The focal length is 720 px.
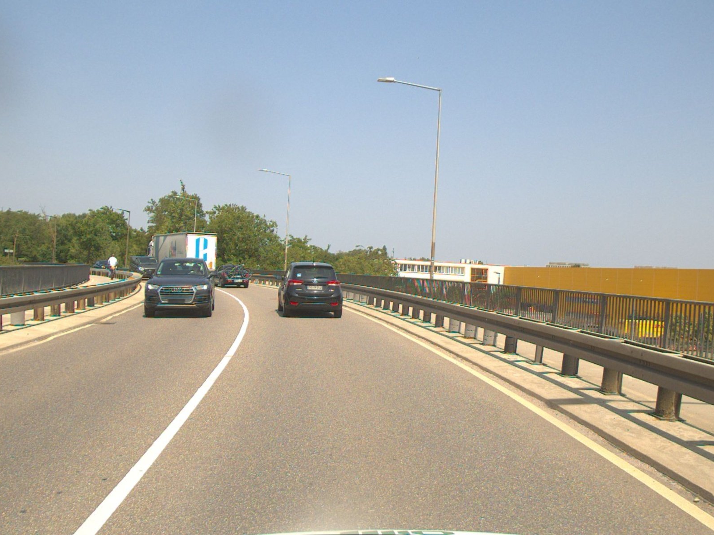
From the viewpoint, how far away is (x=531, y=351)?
1284cm

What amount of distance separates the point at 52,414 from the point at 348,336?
898 cm

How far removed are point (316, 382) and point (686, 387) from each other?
4.74 m

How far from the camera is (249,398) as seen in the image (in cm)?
840

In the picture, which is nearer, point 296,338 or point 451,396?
point 451,396

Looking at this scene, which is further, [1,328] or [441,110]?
[441,110]

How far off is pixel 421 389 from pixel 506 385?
125cm

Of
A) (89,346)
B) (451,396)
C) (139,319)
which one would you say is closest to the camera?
(451,396)

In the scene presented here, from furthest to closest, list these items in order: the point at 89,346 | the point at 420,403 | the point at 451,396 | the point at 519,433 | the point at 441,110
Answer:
the point at 441,110 > the point at 89,346 > the point at 451,396 > the point at 420,403 > the point at 519,433

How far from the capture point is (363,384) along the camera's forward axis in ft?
30.8

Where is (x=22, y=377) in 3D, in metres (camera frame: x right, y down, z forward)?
(-4.49, 1.41, 9.68)

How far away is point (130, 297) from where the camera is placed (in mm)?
29327

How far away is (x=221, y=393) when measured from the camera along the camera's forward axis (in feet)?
28.7

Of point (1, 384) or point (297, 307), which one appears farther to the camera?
point (297, 307)

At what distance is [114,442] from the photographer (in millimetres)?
6251

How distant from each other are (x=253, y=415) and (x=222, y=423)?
0.51m

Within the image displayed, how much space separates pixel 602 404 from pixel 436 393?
2.01m

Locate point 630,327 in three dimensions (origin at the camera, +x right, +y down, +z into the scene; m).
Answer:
(5.25, 1.11, 13.81)

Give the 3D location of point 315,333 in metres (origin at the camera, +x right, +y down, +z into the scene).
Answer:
(-0.95, 1.43, 16.49)

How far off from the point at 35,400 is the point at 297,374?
11.6 ft

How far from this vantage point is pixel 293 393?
8.74m

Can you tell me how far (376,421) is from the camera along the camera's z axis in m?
7.18

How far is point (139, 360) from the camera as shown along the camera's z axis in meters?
11.6
